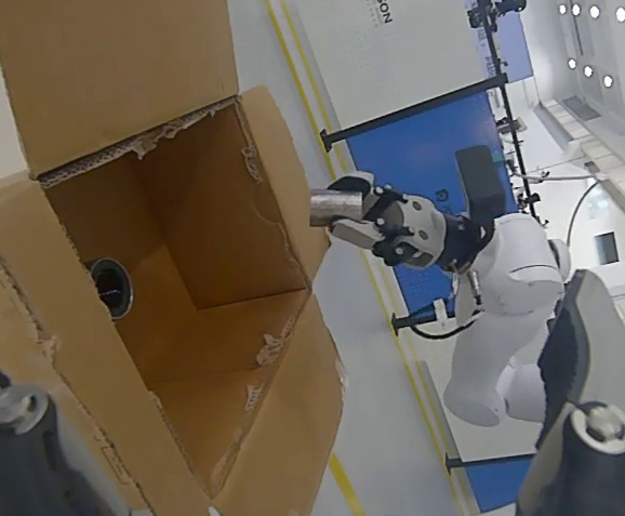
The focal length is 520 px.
| depth to the spot at pixel (306, 51) (meters) | 3.12 |
| the spot at pixel (587, 148) depth from viewpoint (meters) | 6.92 |
| true distance the spot at pixel (583, 88) to the spot at pixel (363, 194) (meters) | 8.29 |
